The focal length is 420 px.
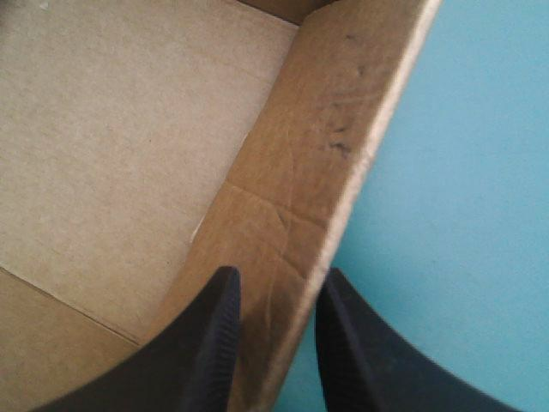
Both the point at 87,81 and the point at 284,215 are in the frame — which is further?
the point at 87,81

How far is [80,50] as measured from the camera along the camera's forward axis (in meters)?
0.23

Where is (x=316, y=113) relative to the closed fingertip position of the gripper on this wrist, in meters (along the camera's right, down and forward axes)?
(0.013, -0.057, 0.023)

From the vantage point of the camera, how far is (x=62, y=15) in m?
0.23

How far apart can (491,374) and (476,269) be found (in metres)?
0.05

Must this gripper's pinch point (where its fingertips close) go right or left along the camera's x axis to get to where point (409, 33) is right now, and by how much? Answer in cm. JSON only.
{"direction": "right", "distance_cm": 3.4}

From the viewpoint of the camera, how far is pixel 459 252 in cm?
20.0

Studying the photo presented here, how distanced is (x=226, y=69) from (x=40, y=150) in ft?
0.36

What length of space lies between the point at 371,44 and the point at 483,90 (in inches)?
4.11

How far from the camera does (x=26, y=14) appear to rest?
0.780 ft

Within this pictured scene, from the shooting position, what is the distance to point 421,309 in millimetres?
200

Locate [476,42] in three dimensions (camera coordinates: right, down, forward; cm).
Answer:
(9.8, -7.0, 20.8)

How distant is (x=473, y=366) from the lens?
0.20m

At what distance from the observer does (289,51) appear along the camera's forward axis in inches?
8.40

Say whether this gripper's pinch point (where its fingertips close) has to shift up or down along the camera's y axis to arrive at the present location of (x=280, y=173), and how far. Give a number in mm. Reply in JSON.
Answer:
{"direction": "up", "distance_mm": 37}

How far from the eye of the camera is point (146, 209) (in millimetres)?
220

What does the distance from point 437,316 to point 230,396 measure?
124 millimetres

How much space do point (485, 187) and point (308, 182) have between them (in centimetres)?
11.5

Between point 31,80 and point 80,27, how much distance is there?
0.04 meters

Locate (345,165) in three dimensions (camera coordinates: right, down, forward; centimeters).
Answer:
(1.9, -0.6, 11.3)

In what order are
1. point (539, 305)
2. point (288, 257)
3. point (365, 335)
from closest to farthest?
point (365, 335)
point (288, 257)
point (539, 305)

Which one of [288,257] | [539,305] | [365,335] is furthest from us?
[539,305]

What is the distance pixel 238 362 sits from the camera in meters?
0.12

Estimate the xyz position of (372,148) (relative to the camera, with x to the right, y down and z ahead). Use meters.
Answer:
(0.025, -0.010, 0.109)

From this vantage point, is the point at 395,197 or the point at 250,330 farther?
the point at 395,197

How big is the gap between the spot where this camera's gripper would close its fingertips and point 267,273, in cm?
0.8

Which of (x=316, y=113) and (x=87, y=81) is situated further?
(x=87, y=81)
